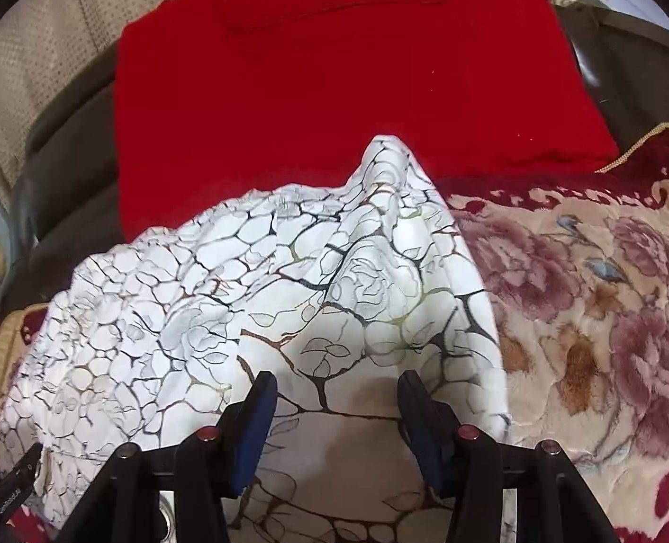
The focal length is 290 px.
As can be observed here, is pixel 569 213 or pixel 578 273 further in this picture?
pixel 569 213

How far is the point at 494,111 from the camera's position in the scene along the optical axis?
1.058 ft

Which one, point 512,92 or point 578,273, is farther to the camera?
point 512,92

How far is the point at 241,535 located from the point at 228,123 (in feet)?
1.460

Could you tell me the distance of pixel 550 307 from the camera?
16.0 cm

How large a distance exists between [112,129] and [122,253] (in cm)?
33.1

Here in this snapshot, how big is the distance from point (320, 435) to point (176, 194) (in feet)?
1.317

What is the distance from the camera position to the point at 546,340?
0.139m

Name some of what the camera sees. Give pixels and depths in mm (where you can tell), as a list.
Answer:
- garment (235, 289): 189 mm
- red cloth (329, 85): 344 mm
- blanket (614, 298)

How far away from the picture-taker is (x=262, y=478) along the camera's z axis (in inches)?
3.40

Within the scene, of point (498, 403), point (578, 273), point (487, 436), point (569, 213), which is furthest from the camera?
point (569, 213)

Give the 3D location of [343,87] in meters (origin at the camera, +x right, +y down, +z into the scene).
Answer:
(0.013, -0.255, 0.343)

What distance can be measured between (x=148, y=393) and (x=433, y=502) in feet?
0.520

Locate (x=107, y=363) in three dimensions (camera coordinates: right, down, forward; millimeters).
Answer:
(-168, 63, 158)

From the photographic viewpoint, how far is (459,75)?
319mm

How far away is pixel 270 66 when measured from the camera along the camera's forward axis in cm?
34.5

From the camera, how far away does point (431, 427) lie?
0.075 meters

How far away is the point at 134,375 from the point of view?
147 millimetres
